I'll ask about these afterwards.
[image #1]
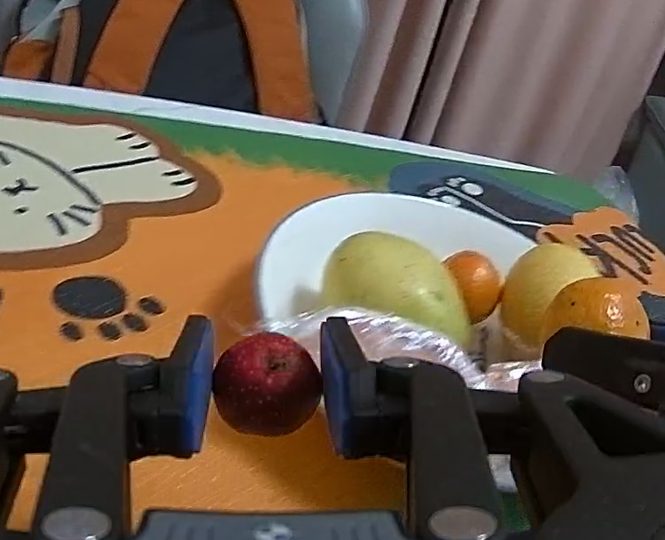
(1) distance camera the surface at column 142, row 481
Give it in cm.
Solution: Approximately 23.7 cm.
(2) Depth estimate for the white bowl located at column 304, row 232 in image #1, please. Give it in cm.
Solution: Approximately 33.5 cm.
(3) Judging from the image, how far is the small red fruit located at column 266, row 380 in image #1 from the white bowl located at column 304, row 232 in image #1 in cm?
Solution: Approximately 21.1 cm.
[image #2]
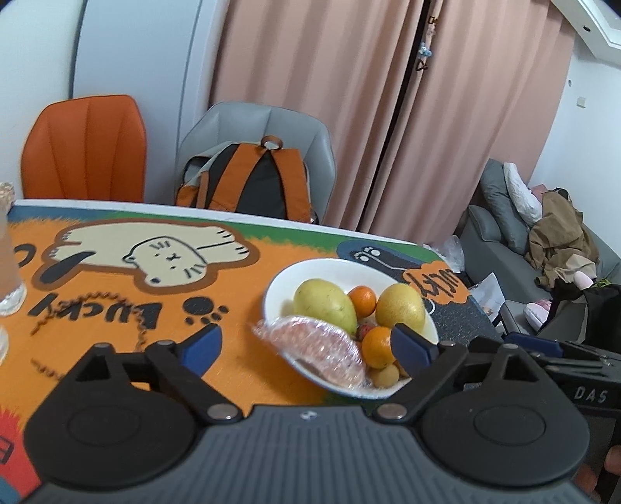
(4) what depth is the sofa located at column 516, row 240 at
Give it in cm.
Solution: Approximately 161.8 cm.
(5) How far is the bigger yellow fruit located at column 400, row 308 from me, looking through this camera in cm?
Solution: Approximately 30.4 cm.
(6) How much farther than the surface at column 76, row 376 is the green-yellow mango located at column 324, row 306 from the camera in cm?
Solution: Approximately 21.7 cm.
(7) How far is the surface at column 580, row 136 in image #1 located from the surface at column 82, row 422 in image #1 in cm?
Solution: Approximately 212.5 cm.
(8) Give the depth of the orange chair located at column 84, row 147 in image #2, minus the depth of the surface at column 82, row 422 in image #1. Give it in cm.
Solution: 63.4 cm.
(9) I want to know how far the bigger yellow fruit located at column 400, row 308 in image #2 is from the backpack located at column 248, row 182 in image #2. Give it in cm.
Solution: Approximately 54.1 cm.
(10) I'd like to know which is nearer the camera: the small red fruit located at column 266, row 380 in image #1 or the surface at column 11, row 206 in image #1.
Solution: The small red fruit located at column 266, row 380 in image #1.
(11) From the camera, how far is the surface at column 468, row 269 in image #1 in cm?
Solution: Approximately 34.1 cm.
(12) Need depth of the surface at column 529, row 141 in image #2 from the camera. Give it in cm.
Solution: Approximately 166.2 cm.
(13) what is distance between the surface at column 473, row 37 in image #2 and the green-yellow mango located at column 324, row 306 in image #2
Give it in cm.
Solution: Approximately 190.0 cm.
